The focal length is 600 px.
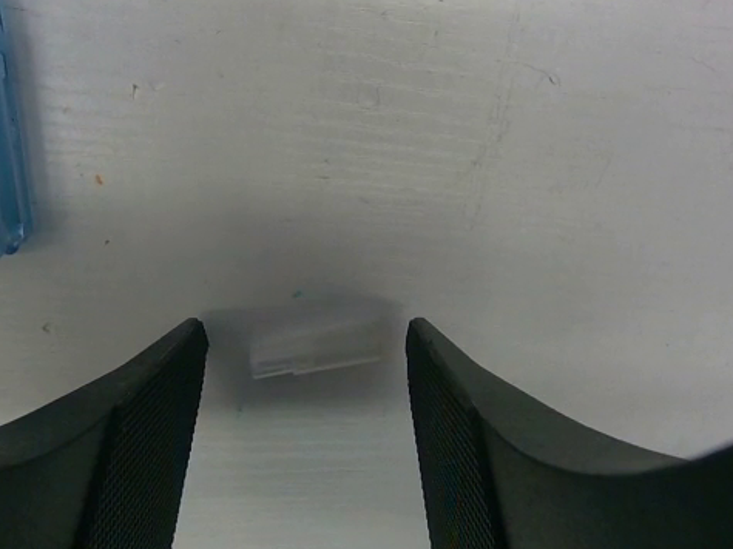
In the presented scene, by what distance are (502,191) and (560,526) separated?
0.328ft

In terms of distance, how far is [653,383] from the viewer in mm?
181

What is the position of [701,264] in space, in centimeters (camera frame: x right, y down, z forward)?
(9.0, -0.3, 16.6)

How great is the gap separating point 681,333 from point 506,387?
9.8cm

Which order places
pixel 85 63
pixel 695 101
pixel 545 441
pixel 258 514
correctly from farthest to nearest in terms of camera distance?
pixel 258 514
pixel 695 101
pixel 85 63
pixel 545 441

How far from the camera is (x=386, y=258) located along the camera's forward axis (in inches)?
5.90

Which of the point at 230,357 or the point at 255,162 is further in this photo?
the point at 230,357

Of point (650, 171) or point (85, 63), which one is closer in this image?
point (85, 63)

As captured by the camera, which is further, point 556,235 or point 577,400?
point 577,400

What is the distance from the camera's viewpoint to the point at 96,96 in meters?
0.123

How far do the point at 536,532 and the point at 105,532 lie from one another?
5.7cm

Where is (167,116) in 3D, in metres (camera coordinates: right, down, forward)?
(-0.043, -0.034, 0.127)

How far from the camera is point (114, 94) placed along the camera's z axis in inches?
4.85

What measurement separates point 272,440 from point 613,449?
114mm

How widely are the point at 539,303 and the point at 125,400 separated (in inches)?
4.34

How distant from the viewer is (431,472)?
4.63 inches

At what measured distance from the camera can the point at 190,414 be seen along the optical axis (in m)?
0.129

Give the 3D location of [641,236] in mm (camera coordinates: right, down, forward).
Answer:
(71, -10, 159)

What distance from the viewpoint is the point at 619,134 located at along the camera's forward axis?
0.146 m

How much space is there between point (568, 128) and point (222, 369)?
104 mm

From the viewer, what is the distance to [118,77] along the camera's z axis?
122 mm

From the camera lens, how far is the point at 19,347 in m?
0.143

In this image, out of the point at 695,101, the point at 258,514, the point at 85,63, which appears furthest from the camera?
the point at 258,514
